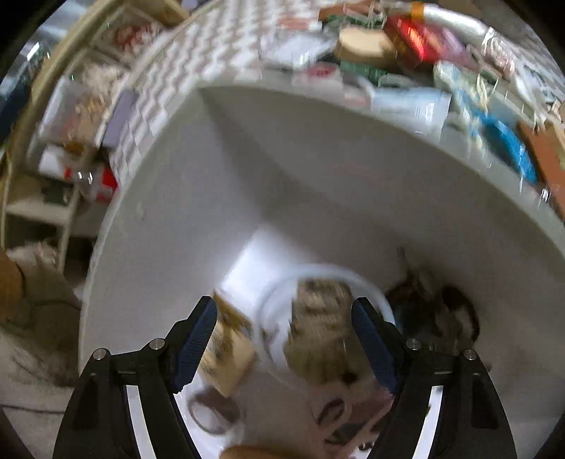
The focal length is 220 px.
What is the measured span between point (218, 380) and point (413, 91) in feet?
0.84

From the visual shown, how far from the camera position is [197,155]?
107 millimetres

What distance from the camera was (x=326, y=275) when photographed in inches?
5.50

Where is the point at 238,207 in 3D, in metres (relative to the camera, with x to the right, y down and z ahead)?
(-0.035, -0.027, 0.160)

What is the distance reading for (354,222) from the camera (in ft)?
0.46

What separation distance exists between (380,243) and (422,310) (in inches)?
2.00

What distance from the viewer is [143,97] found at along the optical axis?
303 millimetres

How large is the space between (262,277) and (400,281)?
0.10m

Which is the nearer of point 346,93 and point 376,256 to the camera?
point 376,256

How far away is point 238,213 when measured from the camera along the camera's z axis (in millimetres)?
164

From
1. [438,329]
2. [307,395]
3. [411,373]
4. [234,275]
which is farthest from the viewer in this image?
[234,275]

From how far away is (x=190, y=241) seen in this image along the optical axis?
0.463 feet

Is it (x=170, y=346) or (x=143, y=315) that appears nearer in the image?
(x=170, y=346)

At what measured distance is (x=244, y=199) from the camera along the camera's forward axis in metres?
0.16

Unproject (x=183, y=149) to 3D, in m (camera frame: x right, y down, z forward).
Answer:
(-0.053, -0.049, 0.098)

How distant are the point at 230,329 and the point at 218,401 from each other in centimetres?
9.6

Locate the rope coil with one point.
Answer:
(322,331)

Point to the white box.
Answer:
(317, 170)

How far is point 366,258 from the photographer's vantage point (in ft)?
0.44
